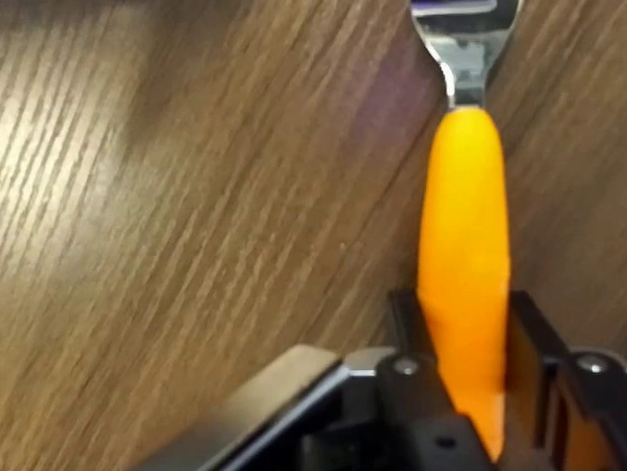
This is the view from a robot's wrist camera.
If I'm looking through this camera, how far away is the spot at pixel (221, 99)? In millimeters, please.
177

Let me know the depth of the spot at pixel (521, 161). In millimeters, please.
179

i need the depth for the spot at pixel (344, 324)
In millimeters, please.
193

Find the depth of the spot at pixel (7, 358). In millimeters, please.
199

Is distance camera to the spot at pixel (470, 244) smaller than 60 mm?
no

